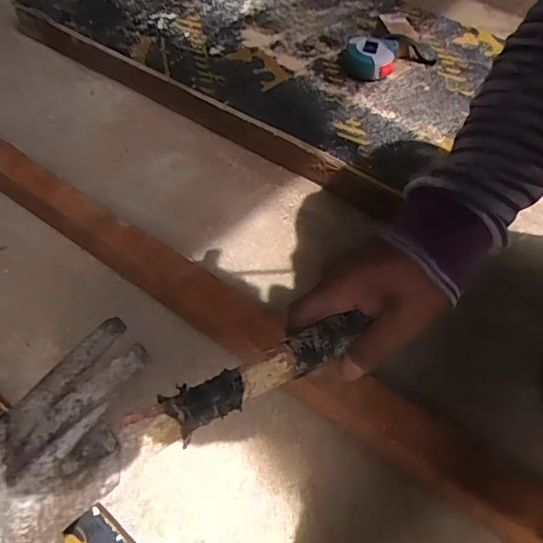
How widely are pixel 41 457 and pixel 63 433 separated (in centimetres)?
1.2

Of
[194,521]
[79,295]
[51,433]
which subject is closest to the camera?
[51,433]

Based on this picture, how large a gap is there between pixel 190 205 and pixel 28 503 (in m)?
0.463

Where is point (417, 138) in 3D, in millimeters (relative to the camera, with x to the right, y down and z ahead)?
(186, -170, 650)

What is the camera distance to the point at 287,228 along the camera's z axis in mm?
627

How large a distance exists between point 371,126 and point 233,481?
44.7 cm

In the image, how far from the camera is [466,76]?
735 mm

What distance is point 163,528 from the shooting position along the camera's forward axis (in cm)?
43.9

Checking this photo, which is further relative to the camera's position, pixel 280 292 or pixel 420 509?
pixel 280 292

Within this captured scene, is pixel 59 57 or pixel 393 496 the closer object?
pixel 393 496

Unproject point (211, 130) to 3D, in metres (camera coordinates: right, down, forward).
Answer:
(-0.084, -0.198, 0.715)

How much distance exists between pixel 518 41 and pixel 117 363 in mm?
338

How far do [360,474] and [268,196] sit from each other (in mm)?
341

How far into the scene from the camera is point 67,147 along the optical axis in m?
0.699

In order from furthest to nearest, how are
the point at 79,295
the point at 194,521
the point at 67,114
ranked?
the point at 67,114, the point at 79,295, the point at 194,521

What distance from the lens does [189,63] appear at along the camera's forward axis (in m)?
0.721

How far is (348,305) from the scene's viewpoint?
322 millimetres

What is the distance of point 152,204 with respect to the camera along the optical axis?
0.637m

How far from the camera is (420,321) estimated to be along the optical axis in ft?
1.042

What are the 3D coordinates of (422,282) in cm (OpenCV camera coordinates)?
(9.3, 0.6, 31.8)

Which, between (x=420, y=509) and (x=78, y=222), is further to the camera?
(x=78, y=222)

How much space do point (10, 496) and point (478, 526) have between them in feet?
1.282

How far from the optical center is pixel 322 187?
25.79 inches
